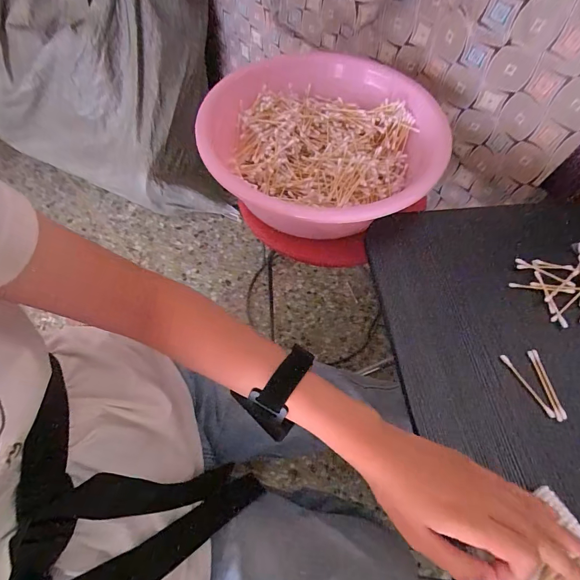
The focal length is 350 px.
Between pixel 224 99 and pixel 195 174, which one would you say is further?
pixel 195 174

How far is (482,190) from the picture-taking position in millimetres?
732

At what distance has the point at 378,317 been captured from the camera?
928mm

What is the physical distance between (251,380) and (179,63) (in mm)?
878

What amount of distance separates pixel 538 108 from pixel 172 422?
0.671 m

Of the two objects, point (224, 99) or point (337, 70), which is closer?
point (224, 99)

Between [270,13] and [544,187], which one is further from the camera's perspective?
[270,13]

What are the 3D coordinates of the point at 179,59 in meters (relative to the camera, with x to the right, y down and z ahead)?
(-0.273, -0.567, 0.865)

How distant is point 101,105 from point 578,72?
0.934 metres

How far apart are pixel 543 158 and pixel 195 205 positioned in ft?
2.711

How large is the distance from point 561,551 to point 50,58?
1.143m

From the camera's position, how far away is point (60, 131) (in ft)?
2.976

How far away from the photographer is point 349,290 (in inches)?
39.06

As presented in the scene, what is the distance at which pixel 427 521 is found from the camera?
0.249 m

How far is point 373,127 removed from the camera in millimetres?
554

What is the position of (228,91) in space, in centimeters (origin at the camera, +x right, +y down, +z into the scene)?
(-9.6, -31.2, 55.1)

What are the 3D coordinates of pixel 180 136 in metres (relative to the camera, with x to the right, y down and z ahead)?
(-0.297, -0.415, 0.952)

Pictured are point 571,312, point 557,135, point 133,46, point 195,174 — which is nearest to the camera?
point 571,312

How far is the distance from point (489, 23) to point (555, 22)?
8.0cm

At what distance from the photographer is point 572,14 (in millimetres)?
446

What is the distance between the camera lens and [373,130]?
55.4 centimetres

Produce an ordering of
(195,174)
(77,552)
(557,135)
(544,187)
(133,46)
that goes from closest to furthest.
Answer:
1. (77,552)
2. (557,135)
3. (544,187)
4. (133,46)
5. (195,174)

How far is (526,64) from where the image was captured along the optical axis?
1.675 ft
